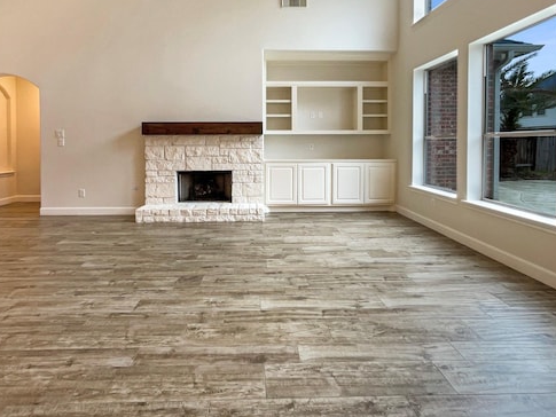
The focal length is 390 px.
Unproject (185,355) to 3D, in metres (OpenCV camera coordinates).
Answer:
(-0.49, 0.77, 2.09)

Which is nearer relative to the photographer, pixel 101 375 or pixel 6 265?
pixel 101 375

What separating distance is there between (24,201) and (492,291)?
8452 mm

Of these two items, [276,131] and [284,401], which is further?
[276,131]

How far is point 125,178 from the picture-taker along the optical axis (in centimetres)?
636

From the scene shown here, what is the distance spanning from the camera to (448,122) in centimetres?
522

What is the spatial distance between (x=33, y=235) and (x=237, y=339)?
3.92 metres

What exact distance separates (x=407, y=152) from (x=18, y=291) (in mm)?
5426

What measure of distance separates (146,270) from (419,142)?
176 inches

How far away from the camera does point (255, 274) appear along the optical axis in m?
3.44

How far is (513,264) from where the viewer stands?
372cm

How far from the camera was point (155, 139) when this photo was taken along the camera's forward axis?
20.2ft

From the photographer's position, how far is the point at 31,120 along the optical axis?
305 inches

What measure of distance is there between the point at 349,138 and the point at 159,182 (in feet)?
11.4

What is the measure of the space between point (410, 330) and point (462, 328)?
0.33 meters

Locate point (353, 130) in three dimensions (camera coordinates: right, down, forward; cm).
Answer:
(136, -144, 709)

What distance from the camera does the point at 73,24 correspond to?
6028mm

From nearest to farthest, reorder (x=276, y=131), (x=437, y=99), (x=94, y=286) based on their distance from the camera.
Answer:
(x=94, y=286)
(x=437, y=99)
(x=276, y=131)

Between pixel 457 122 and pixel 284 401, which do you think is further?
pixel 457 122

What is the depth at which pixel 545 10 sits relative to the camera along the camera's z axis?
327 cm

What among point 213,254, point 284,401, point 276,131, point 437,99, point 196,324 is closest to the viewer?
point 284,401

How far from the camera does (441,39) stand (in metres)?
4.96

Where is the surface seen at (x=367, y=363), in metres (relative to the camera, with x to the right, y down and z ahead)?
(0.44, 0.77, 2.05)
